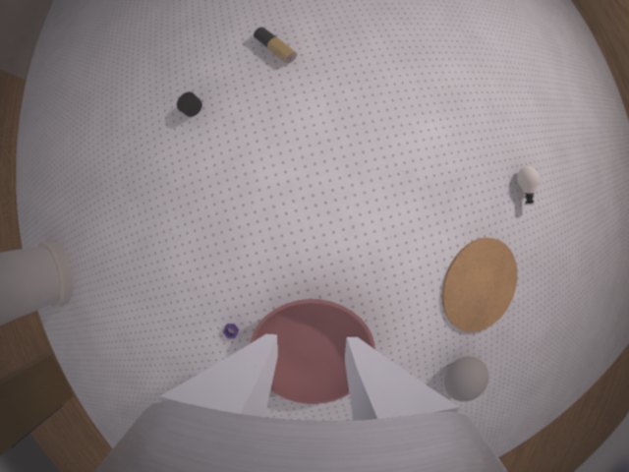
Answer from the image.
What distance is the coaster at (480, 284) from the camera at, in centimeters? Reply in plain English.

In camera coordinates, the coaster at (480, 284) has a depth of 21.1 cm.

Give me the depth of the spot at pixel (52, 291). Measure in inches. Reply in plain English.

The spot at pixel (52, 291) lies at roughly 7.4 in from the camera.

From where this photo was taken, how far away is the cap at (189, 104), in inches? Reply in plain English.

The cap at (189, 104) is at a depth of 7.4 in.

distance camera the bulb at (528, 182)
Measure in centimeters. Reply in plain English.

In camera coordinates, the bulb at (528, 182) has a depth of 18.7 cm.

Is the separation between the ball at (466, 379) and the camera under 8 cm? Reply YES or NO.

NO

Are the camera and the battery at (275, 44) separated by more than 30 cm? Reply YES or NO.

NO

